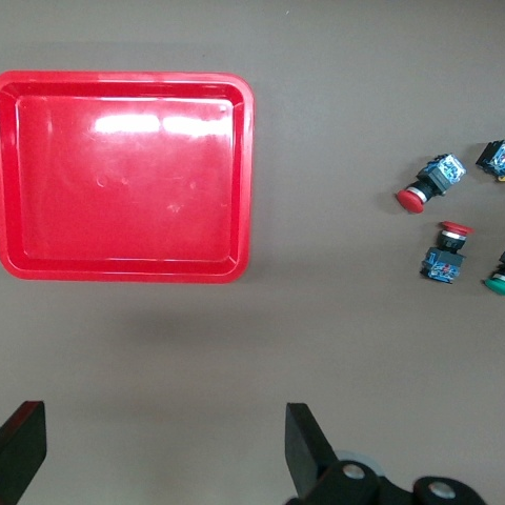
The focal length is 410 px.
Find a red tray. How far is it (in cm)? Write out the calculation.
Position in the image: (6, 169)
Endpoints: (118, 280), (121, 71)
Span in the image = sqrt((121 - 118)^2 + (280 - 71)^2) = 209 px
Real span ≈ 26.4 cm
Depth = focal length * real span / span in the image = 410 * 26.4 / 209 = 51.8 cm
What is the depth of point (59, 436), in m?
0.623
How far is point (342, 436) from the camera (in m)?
0.615
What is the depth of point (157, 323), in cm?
58.6
